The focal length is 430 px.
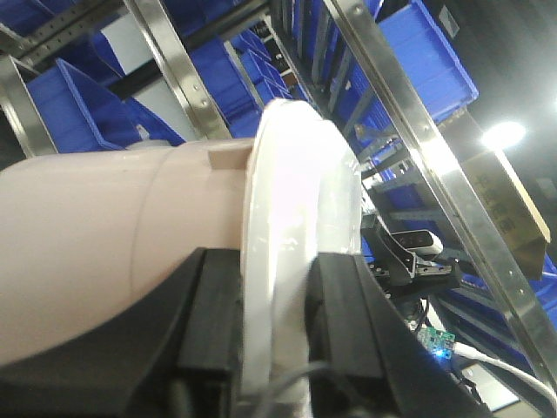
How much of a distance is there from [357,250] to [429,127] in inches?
37.82

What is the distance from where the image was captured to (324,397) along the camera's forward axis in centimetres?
7.9

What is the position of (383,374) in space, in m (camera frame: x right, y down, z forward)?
(0.019, 0.030, 0.070)

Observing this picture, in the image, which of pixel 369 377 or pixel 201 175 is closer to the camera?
pixel 369 377

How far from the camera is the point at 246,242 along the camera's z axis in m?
0.102

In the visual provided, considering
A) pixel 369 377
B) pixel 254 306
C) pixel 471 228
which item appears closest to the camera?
pixel 369 377

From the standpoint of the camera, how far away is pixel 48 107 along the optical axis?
1138mm

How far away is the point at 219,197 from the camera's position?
0.122 m

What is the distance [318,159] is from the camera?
0.122m

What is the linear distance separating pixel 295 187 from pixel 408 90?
101.6cm

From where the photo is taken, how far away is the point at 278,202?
10.7 centimetres

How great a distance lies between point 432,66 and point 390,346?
4.190ft

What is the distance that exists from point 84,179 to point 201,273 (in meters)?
0.061

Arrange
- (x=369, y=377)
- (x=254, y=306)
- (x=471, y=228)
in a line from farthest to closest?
(x=471, y=228)
(x=254, y=306)
(x=369, y=377)

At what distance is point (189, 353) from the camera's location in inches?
2.92

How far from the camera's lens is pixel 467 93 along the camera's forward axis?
4.047 ft

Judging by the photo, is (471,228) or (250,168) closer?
(250,168)

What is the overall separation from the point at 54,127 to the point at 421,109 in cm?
93.6

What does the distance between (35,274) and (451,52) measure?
1305 millimetres

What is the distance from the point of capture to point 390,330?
8.2 cm

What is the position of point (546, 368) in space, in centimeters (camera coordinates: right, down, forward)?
(63.5, 41.0, 98.6)

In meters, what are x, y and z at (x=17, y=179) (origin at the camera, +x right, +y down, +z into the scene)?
(-0.081, -0.003, 0.141)
